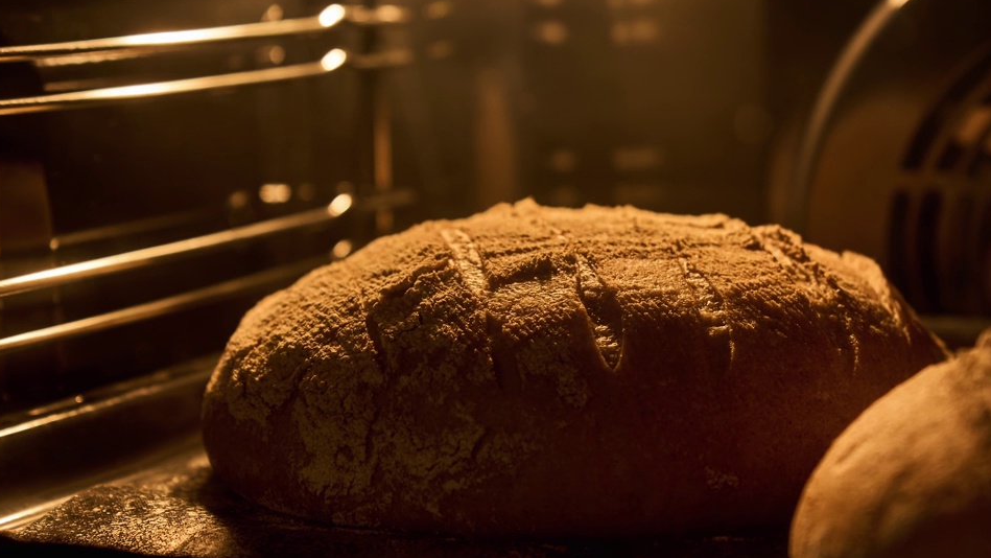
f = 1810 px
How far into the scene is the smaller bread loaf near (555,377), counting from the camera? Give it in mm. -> 551
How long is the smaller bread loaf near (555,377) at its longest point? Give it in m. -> 0.230
